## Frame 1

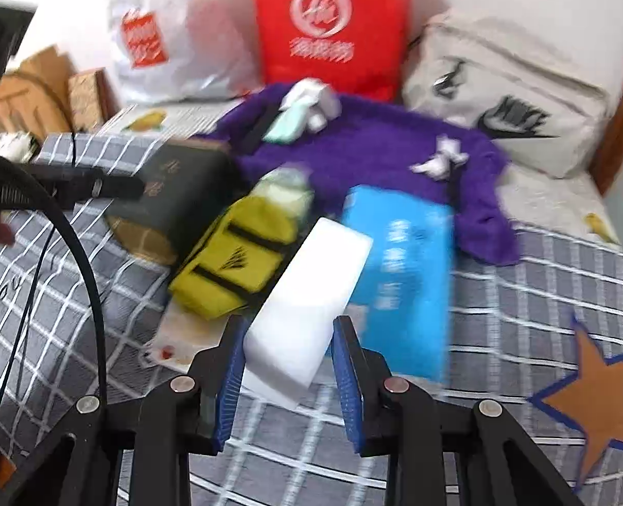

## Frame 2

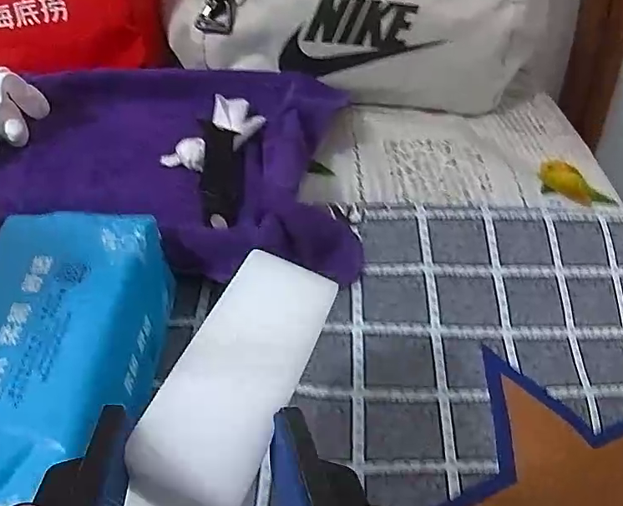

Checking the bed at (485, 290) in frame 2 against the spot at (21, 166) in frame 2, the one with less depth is the bed at (485, 290) in frame 2.
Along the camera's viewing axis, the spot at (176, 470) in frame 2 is 10.1 cm out.
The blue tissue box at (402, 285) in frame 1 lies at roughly 20.2 cm from the camera.
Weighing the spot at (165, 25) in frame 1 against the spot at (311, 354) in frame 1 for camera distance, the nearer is the spot at (311, 354) in frame 1.
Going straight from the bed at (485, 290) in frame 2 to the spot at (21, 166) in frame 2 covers 34.6 cm.
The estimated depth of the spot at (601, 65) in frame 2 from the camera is 55.1 cm.
